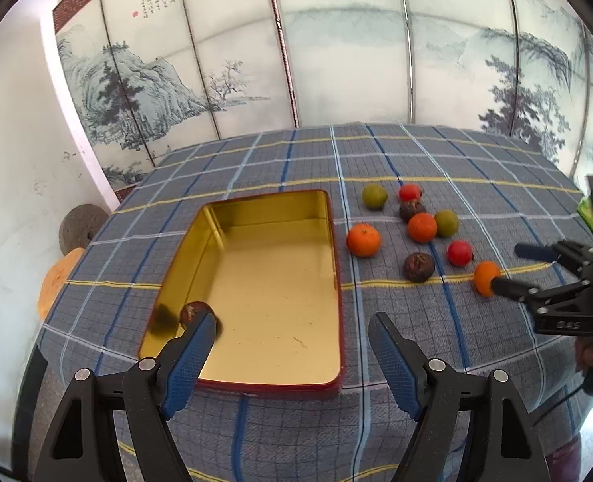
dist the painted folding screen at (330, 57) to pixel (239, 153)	57.5 cm
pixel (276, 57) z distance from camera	76.9 cm
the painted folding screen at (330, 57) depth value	74.0 cm
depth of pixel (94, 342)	22.7 cm
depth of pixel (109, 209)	150.3 cm
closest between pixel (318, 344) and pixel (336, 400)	pixel (336, 400)
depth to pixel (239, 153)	57.9 cm
